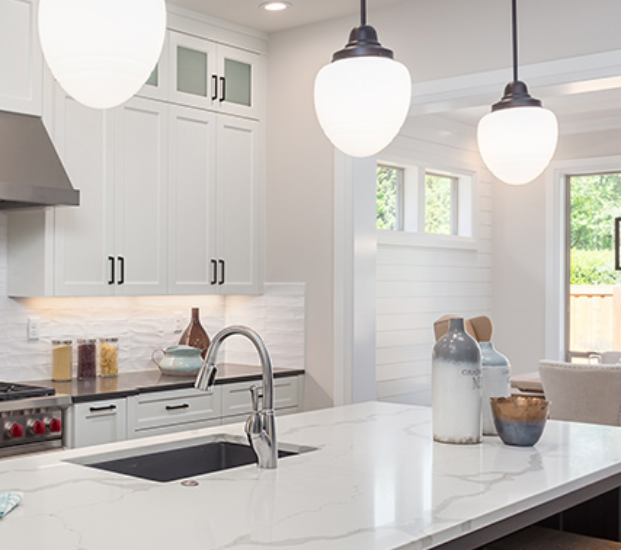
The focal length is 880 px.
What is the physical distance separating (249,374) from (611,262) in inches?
142

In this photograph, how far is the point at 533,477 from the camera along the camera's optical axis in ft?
6.79

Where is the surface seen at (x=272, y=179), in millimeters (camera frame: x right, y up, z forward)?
(-215, 549, 5198)

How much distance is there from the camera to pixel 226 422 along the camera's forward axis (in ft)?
15.0

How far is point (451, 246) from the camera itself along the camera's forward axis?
23.2 feet

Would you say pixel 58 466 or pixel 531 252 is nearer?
pixel 58 466

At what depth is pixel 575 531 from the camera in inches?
106

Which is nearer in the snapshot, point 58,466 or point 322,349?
point 58,466

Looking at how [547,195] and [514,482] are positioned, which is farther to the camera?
[547,195]

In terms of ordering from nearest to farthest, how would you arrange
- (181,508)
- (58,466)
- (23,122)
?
(181,508) < (58,466) < (23,122)

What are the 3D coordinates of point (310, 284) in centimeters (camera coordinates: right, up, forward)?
(0, -6, 500)

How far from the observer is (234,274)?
507 cm

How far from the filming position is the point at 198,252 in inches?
192

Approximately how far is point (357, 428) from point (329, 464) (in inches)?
23.2

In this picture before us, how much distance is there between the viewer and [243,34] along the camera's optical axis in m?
5.14

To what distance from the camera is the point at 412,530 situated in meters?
1.63

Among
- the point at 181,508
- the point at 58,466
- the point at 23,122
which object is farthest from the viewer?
the point at 23,122

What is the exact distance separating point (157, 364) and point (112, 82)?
132 inches

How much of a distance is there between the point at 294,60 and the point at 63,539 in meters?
3.92

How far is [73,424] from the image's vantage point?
384 cm

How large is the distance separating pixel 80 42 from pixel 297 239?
3363mm

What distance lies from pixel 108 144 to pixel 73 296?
2.53 ft

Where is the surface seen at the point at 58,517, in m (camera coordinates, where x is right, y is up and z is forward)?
(-0.49, -0.48, 1.73)
